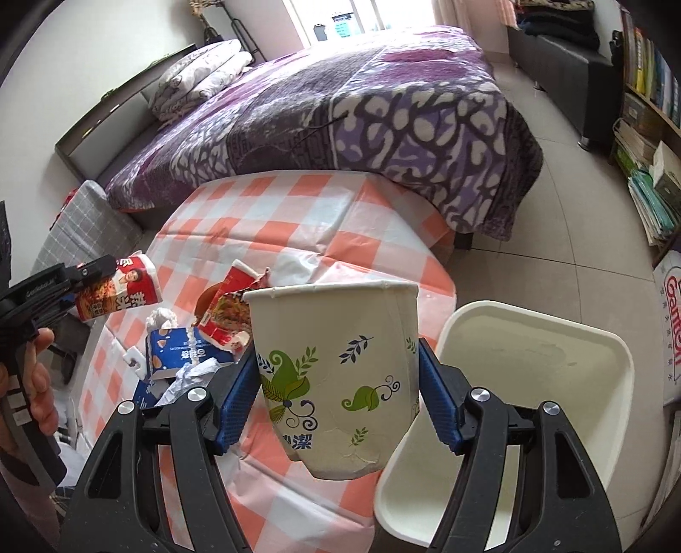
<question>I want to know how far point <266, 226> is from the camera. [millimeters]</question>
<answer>359 mm</answer>
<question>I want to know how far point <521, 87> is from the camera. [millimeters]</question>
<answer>939 mm</answer>
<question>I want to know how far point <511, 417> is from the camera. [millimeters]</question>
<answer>64 mm</answer>
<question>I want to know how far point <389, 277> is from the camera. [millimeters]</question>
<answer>279 mm</answer>
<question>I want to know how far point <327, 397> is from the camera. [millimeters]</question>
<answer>90 mm</answer>
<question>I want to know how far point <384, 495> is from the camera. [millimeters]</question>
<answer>153 mm</answer>
